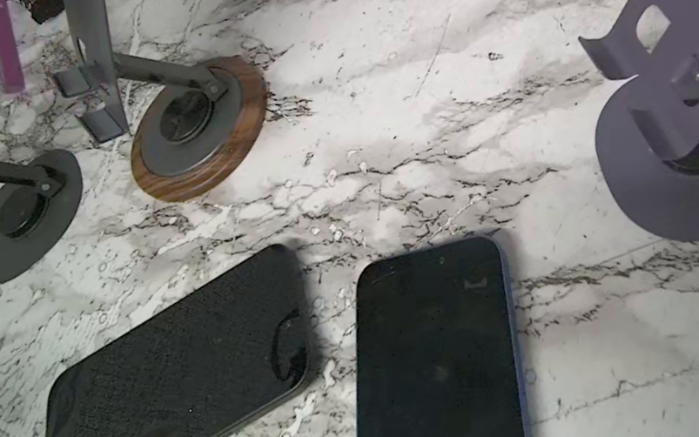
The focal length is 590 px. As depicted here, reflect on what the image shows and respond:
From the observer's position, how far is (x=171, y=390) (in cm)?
32.5

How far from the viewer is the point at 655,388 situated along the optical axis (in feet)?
0.701

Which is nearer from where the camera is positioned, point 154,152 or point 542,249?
point 542,249

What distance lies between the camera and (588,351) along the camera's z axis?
231 mm

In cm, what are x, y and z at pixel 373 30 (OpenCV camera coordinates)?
(1.6, -11.2, 36.7)

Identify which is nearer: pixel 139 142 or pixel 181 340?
pixel 181 340

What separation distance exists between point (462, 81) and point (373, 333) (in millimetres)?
135

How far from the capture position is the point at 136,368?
34.1 centimetres

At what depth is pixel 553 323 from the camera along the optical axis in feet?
0.798

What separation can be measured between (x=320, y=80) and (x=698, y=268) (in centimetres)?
24.3

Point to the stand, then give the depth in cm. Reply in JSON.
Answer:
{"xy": [192, 126], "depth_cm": 39.1}

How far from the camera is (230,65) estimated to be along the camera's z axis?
412 millimetres

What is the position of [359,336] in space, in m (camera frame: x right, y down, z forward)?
(0.007, 0.048, 0.279)

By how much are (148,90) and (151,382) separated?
0.680 ft

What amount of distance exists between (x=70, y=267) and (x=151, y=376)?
0.372 ft

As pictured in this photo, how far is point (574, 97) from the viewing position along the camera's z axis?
0.906 ft

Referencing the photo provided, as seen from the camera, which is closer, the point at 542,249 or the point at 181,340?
the point at 542,249

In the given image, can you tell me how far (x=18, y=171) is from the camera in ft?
1.420
